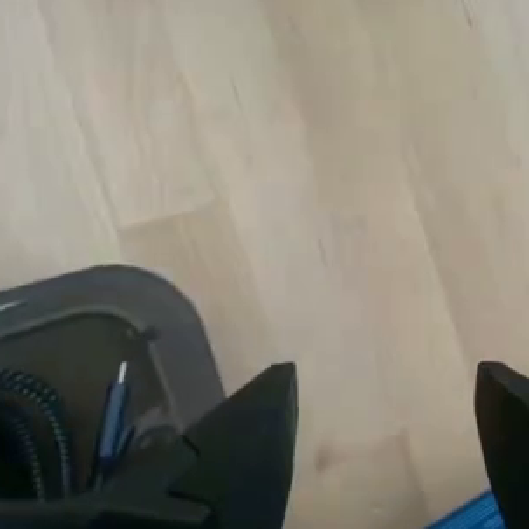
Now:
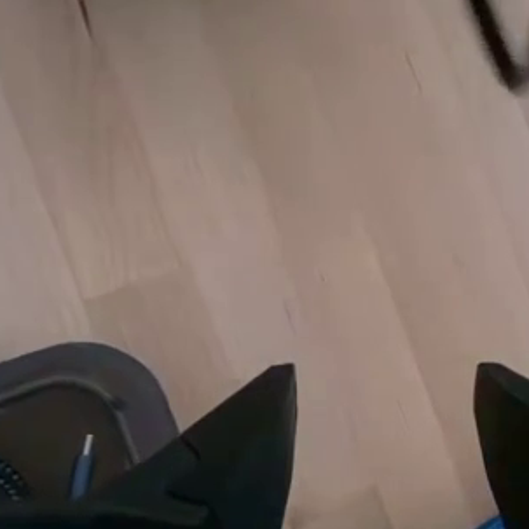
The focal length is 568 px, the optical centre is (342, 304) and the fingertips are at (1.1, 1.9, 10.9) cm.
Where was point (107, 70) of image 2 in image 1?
out of view
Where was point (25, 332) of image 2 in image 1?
[59, 249]
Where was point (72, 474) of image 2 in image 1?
[106, 403]
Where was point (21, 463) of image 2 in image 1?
[59, 383]
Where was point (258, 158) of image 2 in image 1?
[297, 88]
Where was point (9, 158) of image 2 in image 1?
[43, 74]
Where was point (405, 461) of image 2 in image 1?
[433, 409]
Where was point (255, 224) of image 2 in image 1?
[292, 157]
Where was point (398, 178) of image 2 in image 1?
[441, 117]
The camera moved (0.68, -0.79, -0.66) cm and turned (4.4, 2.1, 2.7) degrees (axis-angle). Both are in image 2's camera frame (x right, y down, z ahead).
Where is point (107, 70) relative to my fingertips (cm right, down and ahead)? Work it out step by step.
In image 1: out of view, so can't triangulate
Estimated depth ≈ 25.5 cm
Right of the camera = (x - centre x) * depth / focal length = (107 - 342) * 25.5 / 568 = -10.6 cm
Down from the camera = (y - centre y) * depth / focal length = (70 - 304) * 25.5 / 568 = -10.5 cm
Offset = (right, down, depth) - fingertips = (-10.6, -10.5, 25.5) - (1.1, 1.9, 10.9) = (-11.7, -12.4, 14.6) cm
Between the fingers? no
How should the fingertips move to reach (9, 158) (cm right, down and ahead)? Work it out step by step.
In image 1: (43, 74)
Lens distortion: small
Without the rotation = (43, 74) rotated by (-4.4, -2.1, -2.7) degrees = (15, 134)
Disparity in y = 134 - 158 = -24 px
Pixels from centre = 134 - 304 = -170 px
Depth = (focal length * move down - pixels from centre * move ahead) / disparity = (568 * (-0.79) - (-170) * (-0.66)) / (-24) = (-448.72 - 112.2) / (-24) = -560.92 / (-24) = 23.4 cm
Right of the camera ≈ -13.9 cm
Down from the camera ≈ -6.1 cm
Offset = (right, down, depth) - fingertips = (-13.9, -6.1, 23.4) - (1.1, 1.9, 10.9) = (-15.0, -8.0, 12.5) cm
Between the fingers? no
